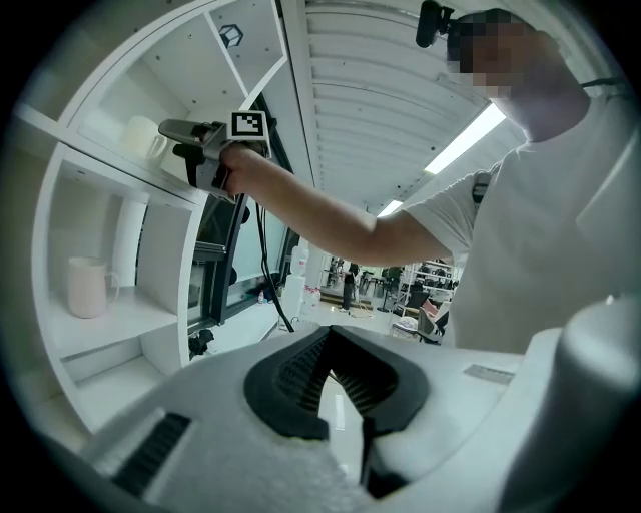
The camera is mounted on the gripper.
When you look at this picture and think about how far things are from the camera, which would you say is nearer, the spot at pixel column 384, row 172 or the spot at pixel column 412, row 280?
The spot at pixel column 384, row 172
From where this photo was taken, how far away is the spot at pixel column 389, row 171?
2.31 metres
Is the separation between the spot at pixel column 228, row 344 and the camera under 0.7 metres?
No
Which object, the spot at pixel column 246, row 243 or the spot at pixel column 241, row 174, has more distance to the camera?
The spot at pixel column 246, row 243
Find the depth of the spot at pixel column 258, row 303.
2.12 metres
